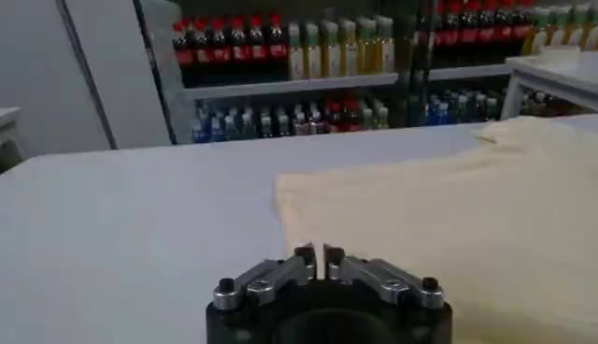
What depth does the camera see point (225, 207) at (metres)? A rough figure will do. Answer in JSON.
Answer:
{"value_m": 0.4}
What is the direct line distance between point (521, 140) and point (80, 47) (metres)? A rough figure will do. Answer in JSON.
Answer:
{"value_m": 2.1}
Which is the more faraway one, point (80, 47) or point (177, 241)? Answer in JSON.
Answer:
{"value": "point (80, 47)"}
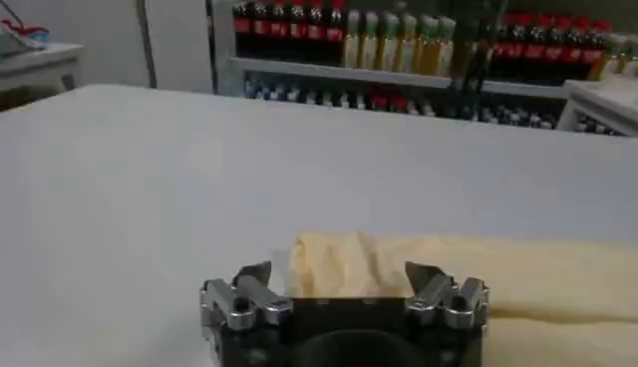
What depth does the camera see point (29, 338) at (metres)? A rough figure will do. Answer in JSON.
Answer:
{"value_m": 0.2}
What is the direct line distance between point (134, 26) and point (484, 102) (metres)? A rough figure will do. Answer in JSON.
Answer:
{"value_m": 1.9}
Which is the more faraway one, point (484, 102) or point (132, 292)? Answer in JSON.
Answer:
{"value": "point (484, 102)"}
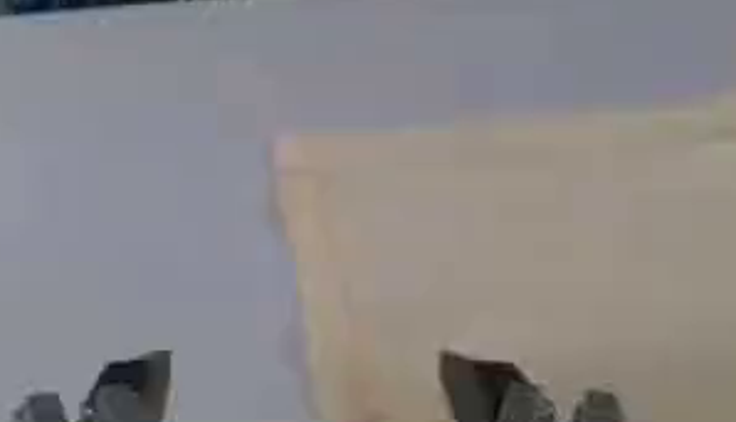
What depth does the camera see point (492, 312) at (metres)? A rough figure will do. Answer in JSON.
Answer:
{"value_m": 0.4}
What is the direct line distance between point (119, 67) and point (421, 420) (metres)? A rough figure will do. Answer in JSON.
Answer:
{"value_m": 0.4}
Which is the more faraway one, point (119, 67) or point (137, 191)? Answer in JSON.
Answer:
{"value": "point (119, 67)"}
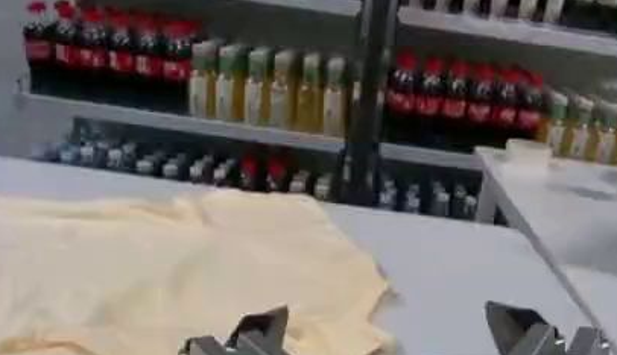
What depth does the camera see point (193, 53) at (metres)? A rough figure will do. Answer in JSON.
Answer:
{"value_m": 1.4}
What is the direct line distance between point (158, 248) and point (436, 167) (metres)? A rough figure will do. Answer in JSON.
Answer:
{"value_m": 1.2}
Which is the more faraway one, point (531, 167) or point (158, 248)? Answer in JSON.
Answer:
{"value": "point (531, 167)"}
